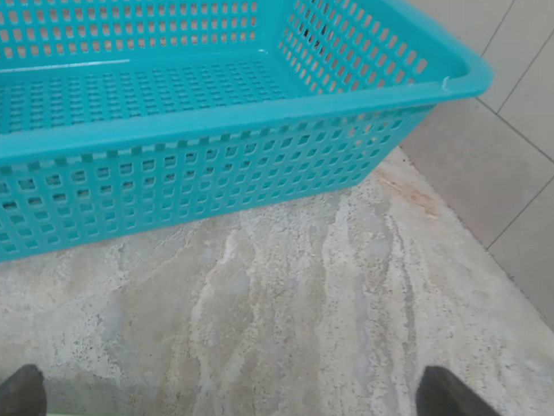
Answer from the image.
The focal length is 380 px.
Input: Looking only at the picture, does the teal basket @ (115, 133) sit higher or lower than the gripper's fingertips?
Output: higher
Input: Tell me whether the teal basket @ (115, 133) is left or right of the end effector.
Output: left
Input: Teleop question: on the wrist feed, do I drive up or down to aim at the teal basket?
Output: up
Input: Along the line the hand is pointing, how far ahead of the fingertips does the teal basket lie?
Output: approximately 78 mm
